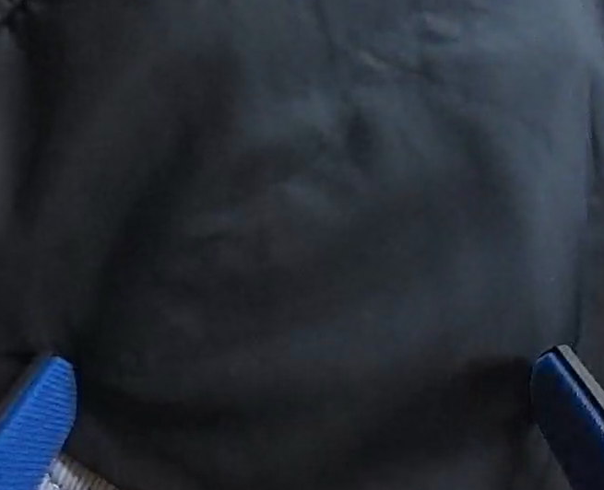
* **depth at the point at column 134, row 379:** 116 mm
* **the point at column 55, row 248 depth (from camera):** 117 mm
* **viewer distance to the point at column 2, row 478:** 79 mm
